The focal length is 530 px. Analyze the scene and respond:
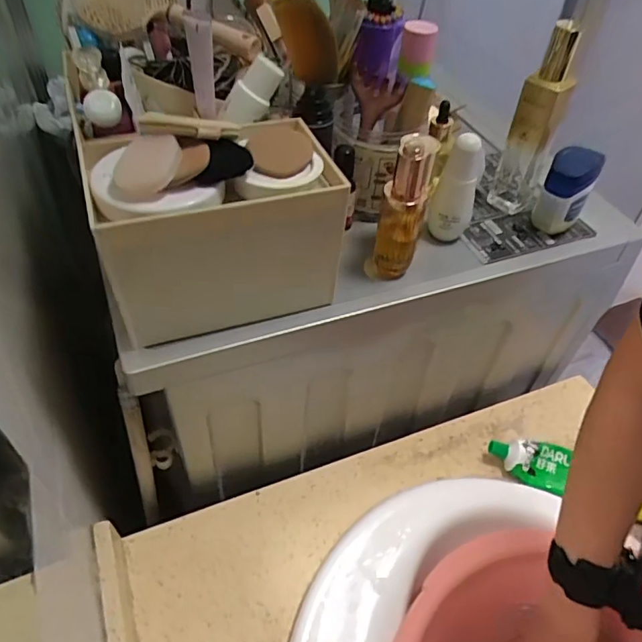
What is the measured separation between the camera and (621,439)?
37.4 cm

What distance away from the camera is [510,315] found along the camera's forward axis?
57.7 cm

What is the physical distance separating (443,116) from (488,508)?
1.413ft

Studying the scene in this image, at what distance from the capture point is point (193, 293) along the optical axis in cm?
41.5

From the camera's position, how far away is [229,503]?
0.574m

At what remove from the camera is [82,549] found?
1.594 feet

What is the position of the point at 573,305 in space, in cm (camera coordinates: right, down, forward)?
(29.8, -1.8, 61.7)

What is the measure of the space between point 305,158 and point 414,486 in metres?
0.386

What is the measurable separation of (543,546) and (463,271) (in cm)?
29.5

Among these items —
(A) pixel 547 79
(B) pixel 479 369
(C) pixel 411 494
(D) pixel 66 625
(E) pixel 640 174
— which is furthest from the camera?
(E) pixel 640 174

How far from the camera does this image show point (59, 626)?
0.448 meters

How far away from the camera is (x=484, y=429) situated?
0.660 meters

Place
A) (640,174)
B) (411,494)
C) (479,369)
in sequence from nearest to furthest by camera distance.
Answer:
(411,494) → (479,369) → (640,174)

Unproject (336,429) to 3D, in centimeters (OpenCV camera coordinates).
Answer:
(1.8, 12.9, 62.5)

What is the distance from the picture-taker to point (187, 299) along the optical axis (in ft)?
1.369

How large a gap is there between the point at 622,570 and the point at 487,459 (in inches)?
8.41

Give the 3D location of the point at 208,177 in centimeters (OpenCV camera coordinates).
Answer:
(-7.8, -10.0, 36.8)

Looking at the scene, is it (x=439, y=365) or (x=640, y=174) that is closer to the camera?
(x=439, y=365)

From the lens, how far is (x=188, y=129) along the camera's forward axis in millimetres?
363

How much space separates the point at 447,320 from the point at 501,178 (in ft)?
0.619

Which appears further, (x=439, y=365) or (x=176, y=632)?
(x=439, y=365)

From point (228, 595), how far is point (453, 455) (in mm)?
292

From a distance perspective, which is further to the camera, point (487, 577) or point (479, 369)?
point (479, 369)
